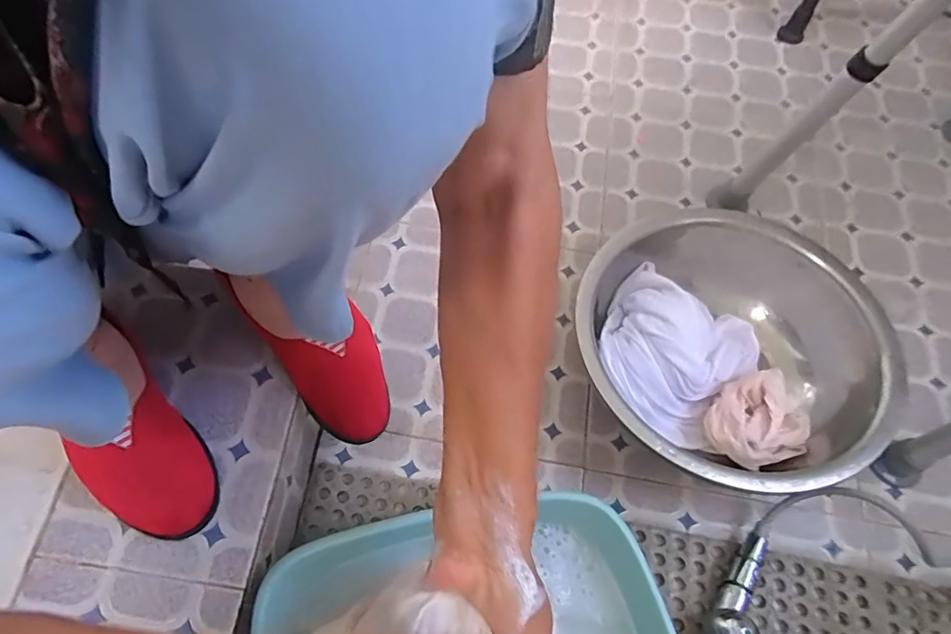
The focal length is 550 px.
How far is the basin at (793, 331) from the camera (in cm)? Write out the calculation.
Endpoints: (579, 351), (902, 351)
Physical size ≈ 35.4 cm
Size in the image = 902 - 579 = 323 px
Depth = focal length × physical size / size in the image = 550 × 35.4 / 323 = 60.3 cm
